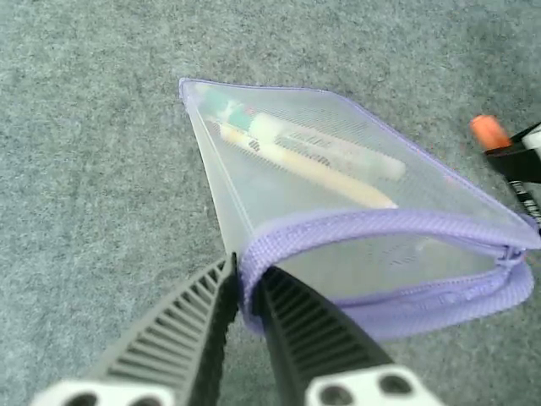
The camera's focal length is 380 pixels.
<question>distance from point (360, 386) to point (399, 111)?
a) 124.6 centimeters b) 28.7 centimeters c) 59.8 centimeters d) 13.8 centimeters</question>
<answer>b</answer>
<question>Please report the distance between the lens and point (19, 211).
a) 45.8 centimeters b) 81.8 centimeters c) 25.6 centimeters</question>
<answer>c</answer>
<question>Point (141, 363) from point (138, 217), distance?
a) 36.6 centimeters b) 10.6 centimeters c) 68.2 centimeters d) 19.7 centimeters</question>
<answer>d</answer>
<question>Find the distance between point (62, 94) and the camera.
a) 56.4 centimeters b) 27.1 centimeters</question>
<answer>b</answer>
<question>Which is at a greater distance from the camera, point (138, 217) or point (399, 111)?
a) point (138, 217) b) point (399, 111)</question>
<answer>b</answer>
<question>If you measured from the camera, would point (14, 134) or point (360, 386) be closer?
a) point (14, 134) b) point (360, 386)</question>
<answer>b</answer>
